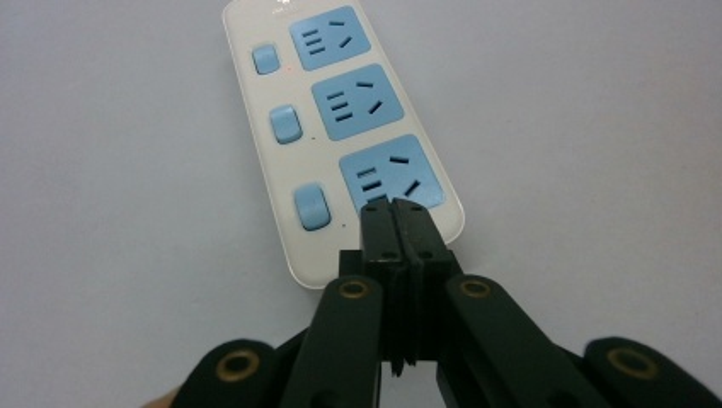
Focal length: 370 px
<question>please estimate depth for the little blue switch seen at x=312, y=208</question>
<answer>Roughly 5.7 inches.</answer>
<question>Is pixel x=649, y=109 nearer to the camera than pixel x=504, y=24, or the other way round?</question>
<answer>Pixel x=649, y=109.</answer>
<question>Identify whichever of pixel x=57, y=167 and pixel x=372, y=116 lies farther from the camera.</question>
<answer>Pixel x=57, y=167.</answer>
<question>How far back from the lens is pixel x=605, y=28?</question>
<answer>Roughly 8.2 inches.</answer>
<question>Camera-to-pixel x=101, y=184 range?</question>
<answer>Roughly 7.7 inches.</answer>
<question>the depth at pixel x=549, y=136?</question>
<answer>Roughly 7.3 inches.</answer>
